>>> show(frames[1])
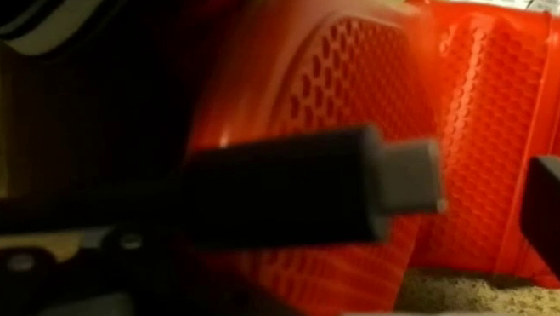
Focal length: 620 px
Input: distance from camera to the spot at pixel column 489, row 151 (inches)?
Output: Depth: 12 in.
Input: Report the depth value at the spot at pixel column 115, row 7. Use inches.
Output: The camera is 10 in from the spot at pixel column 115, row 7.
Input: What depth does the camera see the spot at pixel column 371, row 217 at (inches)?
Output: I'd estimate 4 in.
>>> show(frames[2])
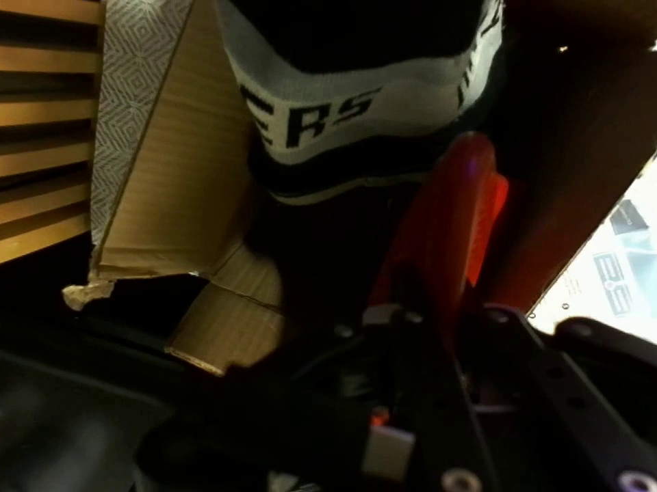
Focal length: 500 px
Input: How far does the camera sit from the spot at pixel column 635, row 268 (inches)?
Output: About 17 in from the camera.
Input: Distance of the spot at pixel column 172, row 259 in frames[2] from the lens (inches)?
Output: About 13 in.
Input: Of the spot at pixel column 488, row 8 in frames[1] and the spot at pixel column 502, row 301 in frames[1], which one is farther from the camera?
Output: Looks like the spot at pixel column 502, row 301 in frames[1].
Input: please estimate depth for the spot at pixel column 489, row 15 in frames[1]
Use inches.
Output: The depth is 12 in.
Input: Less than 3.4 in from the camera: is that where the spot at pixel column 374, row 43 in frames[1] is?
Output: no
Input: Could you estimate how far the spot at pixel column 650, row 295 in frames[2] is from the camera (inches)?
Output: That's 17 in.
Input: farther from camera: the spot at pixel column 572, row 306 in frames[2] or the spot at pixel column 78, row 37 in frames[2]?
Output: The spot at pixel column 78, row 37 in frames[2] is deeper.
